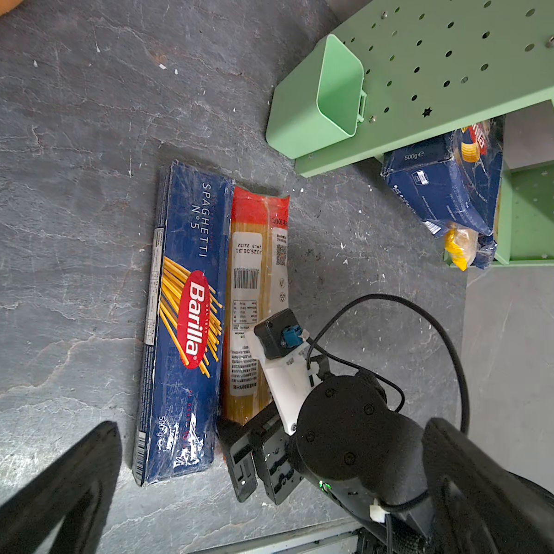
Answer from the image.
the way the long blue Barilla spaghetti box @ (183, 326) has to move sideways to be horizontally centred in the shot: right.
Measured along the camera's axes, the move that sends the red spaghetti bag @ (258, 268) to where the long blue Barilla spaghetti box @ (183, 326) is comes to 6.5 cm to the left, 4.8 cm down and 6.2 cm back.
